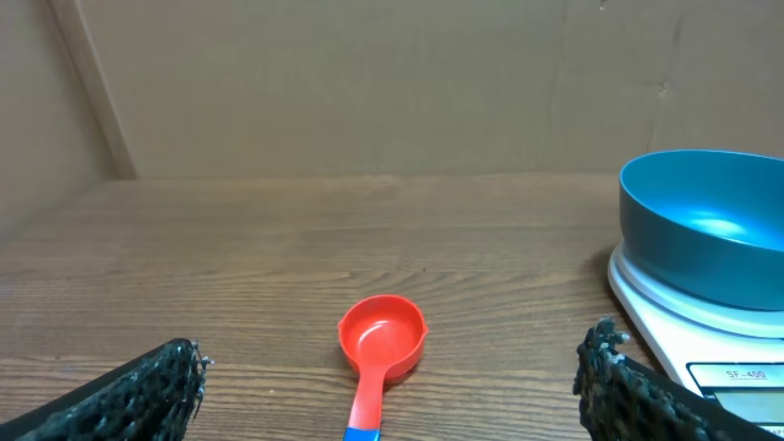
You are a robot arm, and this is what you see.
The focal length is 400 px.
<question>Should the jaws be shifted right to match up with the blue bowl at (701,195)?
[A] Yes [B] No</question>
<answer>[A] Yes</answer>
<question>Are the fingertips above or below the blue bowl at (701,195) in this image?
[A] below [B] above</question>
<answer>[A] below</answer>
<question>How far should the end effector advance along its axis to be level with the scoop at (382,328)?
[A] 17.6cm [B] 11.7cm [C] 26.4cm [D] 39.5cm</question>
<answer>[A] 17.6cm</answer>
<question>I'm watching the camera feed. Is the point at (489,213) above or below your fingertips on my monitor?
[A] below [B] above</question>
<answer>[B] above</answer>
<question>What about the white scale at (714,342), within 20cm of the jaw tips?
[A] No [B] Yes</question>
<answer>[A] No</answer>
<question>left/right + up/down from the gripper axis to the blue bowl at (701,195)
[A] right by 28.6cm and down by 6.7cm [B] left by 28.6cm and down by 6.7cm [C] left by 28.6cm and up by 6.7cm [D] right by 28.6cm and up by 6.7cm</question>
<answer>[A] right by 28.6cm and down by 6.7cm</answer>
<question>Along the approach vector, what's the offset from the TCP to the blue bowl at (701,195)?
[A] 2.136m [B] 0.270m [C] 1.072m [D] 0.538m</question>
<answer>[B] 0.270m</answer>
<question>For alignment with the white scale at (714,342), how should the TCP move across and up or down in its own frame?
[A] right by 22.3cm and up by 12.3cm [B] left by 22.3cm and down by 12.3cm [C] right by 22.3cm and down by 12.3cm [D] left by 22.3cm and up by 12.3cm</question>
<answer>[C] right by 22.3cm and down by 12.3cm</answer>
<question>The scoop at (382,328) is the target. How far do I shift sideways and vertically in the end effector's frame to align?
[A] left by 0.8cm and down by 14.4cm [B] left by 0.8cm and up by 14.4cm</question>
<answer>[A] left by 0.8cm and down by 14.4cm</answer>
